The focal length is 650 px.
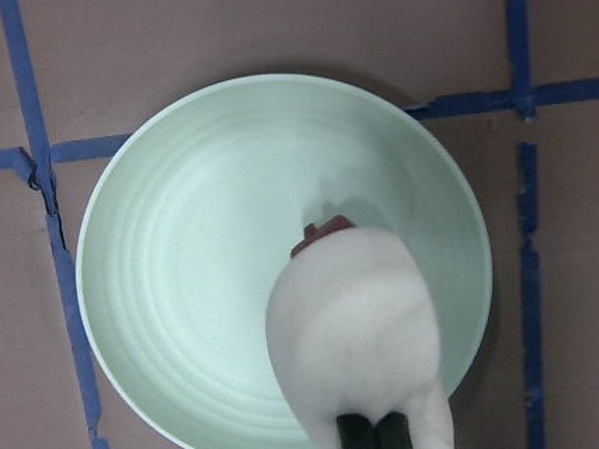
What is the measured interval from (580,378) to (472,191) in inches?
4.60

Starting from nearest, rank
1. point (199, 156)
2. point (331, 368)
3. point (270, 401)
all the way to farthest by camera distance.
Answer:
point (331, 368), point (199, 156), point (270, 401)

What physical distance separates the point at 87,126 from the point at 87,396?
0.484ft

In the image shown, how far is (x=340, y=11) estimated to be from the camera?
30.5 cm

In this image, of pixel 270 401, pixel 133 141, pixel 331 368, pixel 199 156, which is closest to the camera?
pixel 331 368

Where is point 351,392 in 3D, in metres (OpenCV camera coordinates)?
(0.013, 0.042, 0.161)

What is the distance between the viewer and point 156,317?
33.9 centimetres

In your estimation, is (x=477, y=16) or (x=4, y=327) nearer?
(x=477, y=16)

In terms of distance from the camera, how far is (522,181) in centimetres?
31.6

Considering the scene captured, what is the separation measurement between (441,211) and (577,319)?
0.095 metres

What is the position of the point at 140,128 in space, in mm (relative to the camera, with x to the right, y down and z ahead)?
(-72, -44, 298)

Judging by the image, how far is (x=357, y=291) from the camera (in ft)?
0.561

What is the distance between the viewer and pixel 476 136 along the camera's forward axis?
313 millimetres

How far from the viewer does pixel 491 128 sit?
312 millimetres

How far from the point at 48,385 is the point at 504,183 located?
0.266 m

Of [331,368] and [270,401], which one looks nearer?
[331,368]

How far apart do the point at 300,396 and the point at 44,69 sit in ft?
0.760

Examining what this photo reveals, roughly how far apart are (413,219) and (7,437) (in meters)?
0.257

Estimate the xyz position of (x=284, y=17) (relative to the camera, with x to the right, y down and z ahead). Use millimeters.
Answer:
(-7, -98, 308)

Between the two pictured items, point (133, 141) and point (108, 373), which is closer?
point (133, 141)

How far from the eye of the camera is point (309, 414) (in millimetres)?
167

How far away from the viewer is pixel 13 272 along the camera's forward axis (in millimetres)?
348

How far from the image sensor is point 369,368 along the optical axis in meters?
0.163
